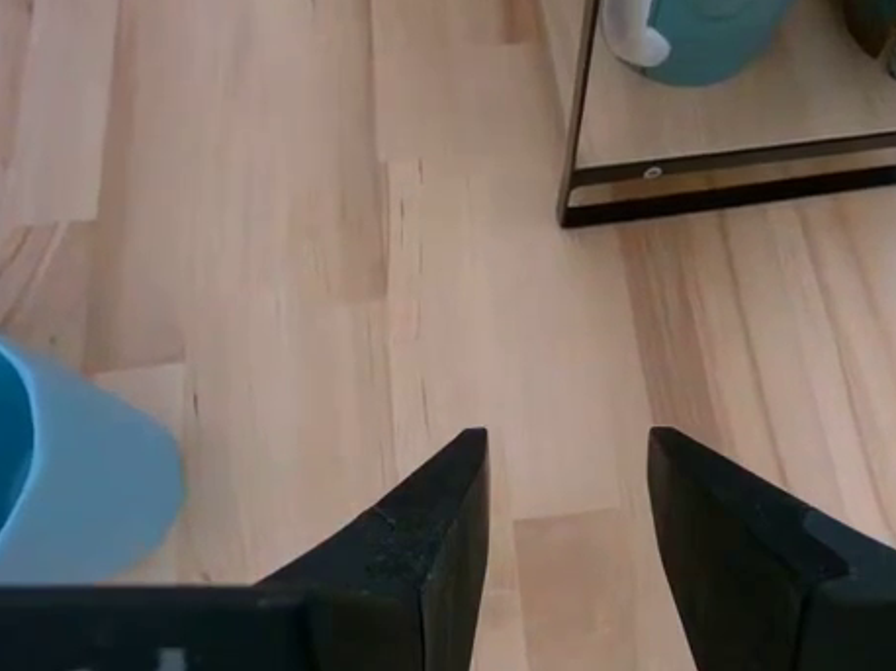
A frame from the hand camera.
In the end effector's frame, what displacement reaches the blue mug at column 40, row 492 in m? Estimate: 0.145m left, 0.045m down and 0.055m forward.
